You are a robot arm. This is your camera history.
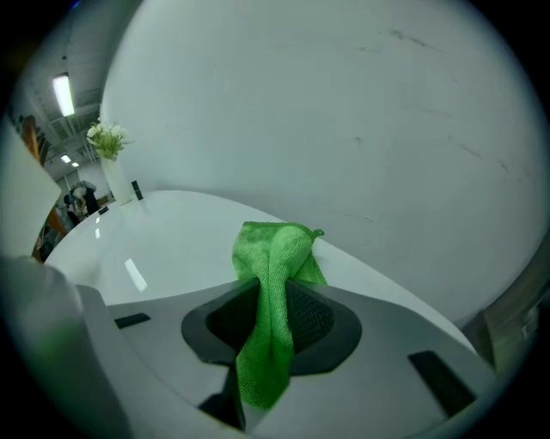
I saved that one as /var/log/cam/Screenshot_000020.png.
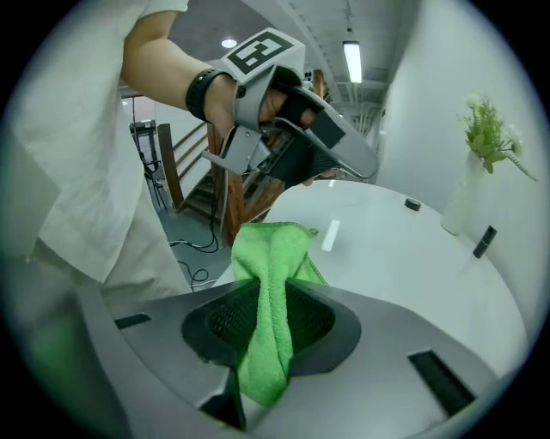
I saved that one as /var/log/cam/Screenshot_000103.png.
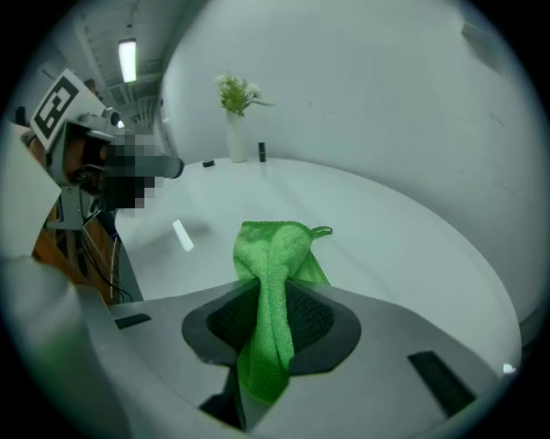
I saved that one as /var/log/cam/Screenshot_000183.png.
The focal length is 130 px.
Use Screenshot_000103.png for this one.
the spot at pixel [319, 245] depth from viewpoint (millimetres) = 172
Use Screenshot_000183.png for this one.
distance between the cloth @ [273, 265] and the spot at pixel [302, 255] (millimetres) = 29
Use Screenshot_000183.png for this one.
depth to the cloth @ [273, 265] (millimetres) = 108
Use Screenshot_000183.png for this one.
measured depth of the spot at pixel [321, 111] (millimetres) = 344
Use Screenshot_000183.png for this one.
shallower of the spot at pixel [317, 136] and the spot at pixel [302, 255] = spot at pixel [302, 255]
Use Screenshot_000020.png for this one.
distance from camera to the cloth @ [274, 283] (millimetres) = 104
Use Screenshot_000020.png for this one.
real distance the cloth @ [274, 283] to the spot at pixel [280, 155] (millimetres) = 194
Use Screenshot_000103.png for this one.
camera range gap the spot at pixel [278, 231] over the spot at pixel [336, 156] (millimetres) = 25
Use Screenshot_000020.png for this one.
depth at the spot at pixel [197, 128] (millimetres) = 246
